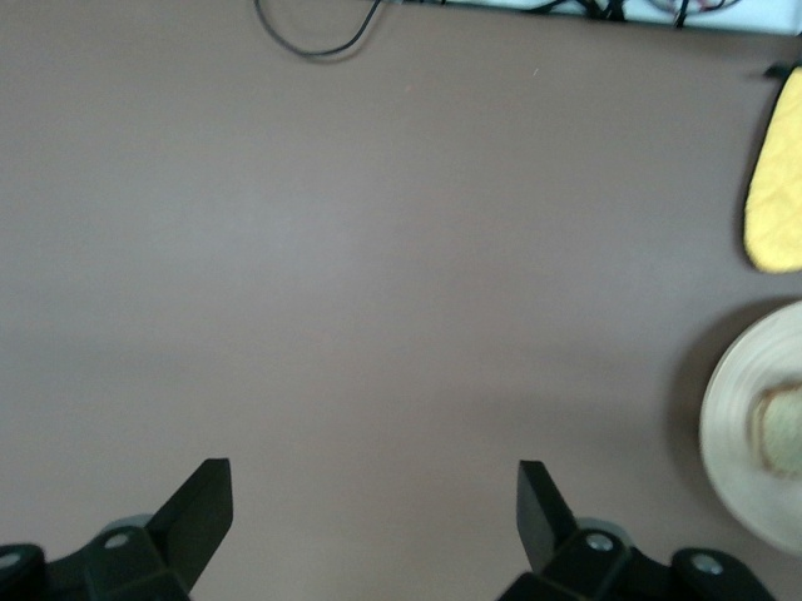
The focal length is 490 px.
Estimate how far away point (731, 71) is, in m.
0.57
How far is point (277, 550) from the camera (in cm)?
61.8
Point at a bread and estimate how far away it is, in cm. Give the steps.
Location: (778, 412)
Opposite edges: (776, 388), (776, 475)
Span in pixels = 475 − 388 = 87 px
Real span ≈ 10.7 cm
Depth = focal length × real span / span in pixels = 490 × 10.7 / 87 = 60.3 cm
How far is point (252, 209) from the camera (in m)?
0.61
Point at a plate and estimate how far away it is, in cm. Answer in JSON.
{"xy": [761, 362], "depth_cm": 55.2}
